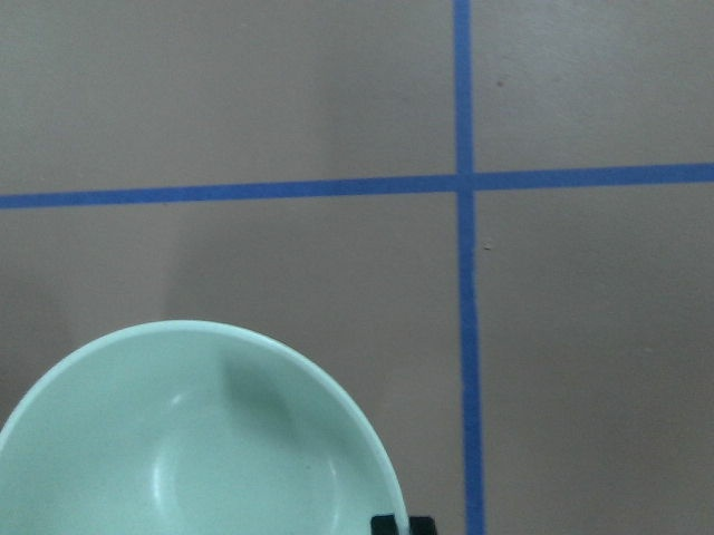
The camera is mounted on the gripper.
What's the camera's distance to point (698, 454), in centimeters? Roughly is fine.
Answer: 25
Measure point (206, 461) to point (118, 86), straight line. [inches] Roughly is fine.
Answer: 11
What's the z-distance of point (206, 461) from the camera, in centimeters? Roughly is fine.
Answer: 21
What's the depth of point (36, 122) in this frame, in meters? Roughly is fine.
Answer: 0.37
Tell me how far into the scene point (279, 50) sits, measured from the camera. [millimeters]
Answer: 332
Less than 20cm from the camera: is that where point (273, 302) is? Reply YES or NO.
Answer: NO.
